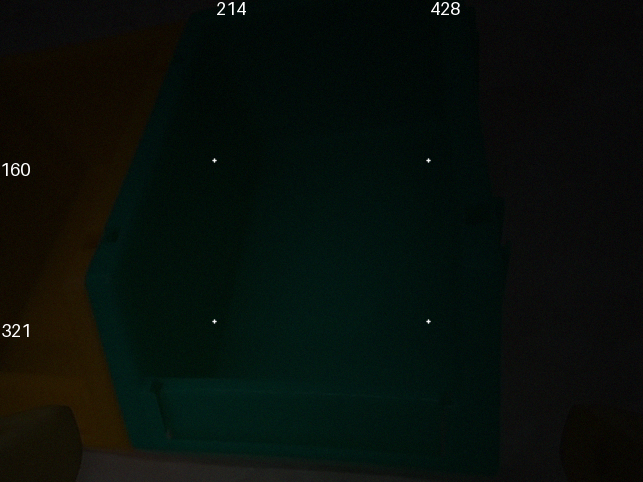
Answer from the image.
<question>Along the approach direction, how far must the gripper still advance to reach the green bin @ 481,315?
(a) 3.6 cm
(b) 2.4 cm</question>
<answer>(a)</answer>
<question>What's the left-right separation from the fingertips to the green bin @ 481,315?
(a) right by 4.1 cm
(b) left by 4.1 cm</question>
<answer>(a)</answer>
